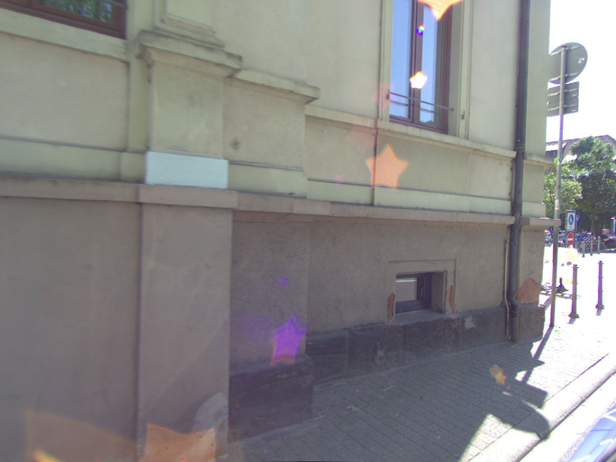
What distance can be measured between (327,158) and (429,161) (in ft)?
4.30

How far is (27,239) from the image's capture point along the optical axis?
1.84 meters

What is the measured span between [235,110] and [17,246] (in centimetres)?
144

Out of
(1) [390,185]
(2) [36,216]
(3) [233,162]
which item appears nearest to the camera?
(2) [36,216]

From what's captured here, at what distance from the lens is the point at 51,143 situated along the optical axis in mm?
2023

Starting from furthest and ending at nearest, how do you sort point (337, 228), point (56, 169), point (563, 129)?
point (563, 129), point (337, 228), point (56, 169)

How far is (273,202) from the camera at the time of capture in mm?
2563

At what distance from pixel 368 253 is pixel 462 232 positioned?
1.43 m

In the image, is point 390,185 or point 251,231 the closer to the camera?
point 251,231

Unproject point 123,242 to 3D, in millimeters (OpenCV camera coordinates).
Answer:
(-995, 61, 2066)

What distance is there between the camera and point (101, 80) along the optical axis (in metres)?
2.15

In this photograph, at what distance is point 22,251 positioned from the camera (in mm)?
1828

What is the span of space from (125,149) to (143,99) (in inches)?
11.9

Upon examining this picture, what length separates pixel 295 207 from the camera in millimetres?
2663

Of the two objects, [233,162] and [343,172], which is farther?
[343,172]

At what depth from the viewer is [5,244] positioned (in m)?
1.81

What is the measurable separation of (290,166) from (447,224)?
229 cm

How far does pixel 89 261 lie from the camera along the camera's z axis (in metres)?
1.99

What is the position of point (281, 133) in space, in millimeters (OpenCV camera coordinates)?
(-192, -683, 2763)

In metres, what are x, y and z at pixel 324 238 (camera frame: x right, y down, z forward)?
(0.15, 0.07, 3.42)

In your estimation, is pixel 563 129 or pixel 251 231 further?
pixel 563 129

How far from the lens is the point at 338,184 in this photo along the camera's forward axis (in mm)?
3528

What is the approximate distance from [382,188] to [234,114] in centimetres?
176
